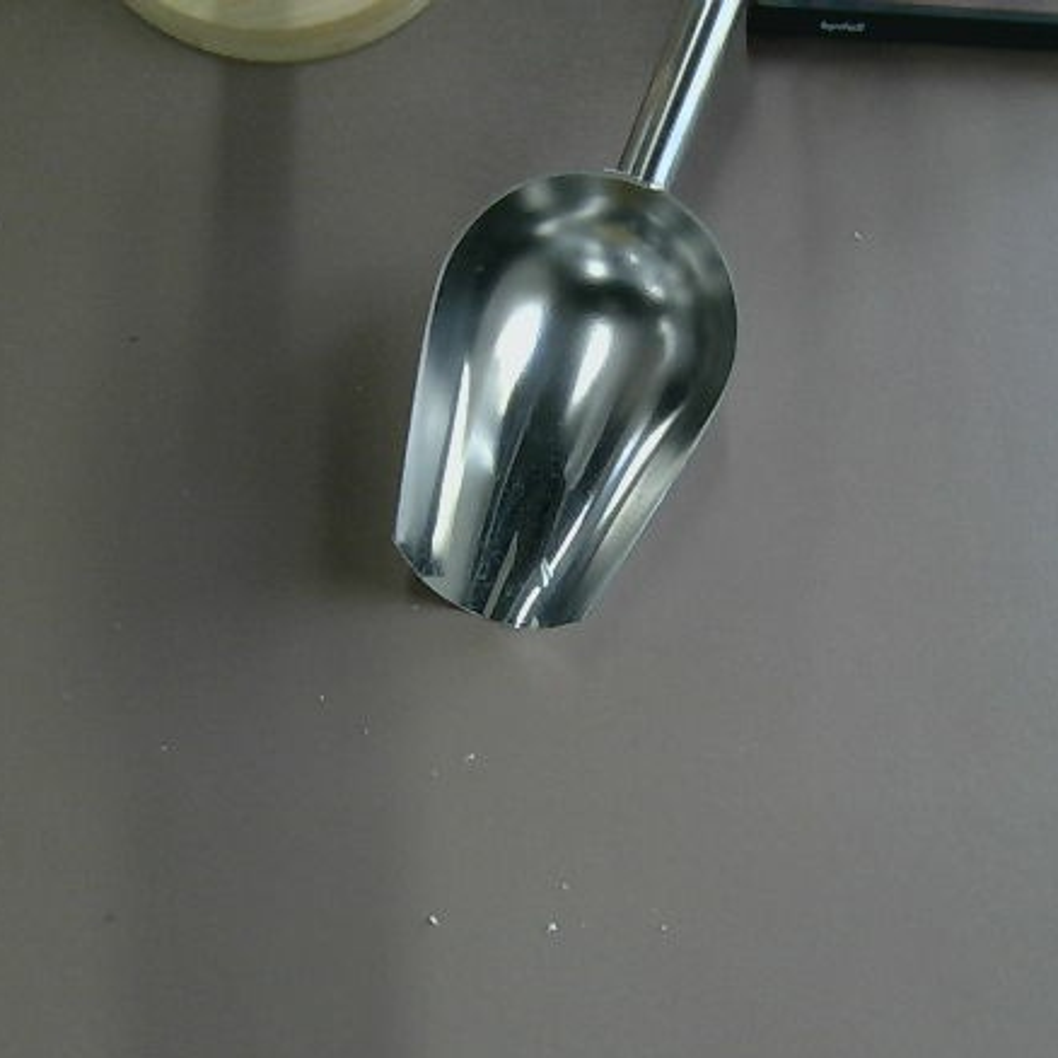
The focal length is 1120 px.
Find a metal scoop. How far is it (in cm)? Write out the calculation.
Location: (566, 399)
Edge pixels: (438, 282), (736, 331)
Size in the image = sqrt((736 - 438)**2 + (331 - 282)**2) = 302 px
Actual size ~ 9.5 cm
Distance = focal length * actual size / size in the image = 1120 * 9.5 / 302 = 35.2 cm
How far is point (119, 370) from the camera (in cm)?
38.0
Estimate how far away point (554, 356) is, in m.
0.36
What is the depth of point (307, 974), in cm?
37.1
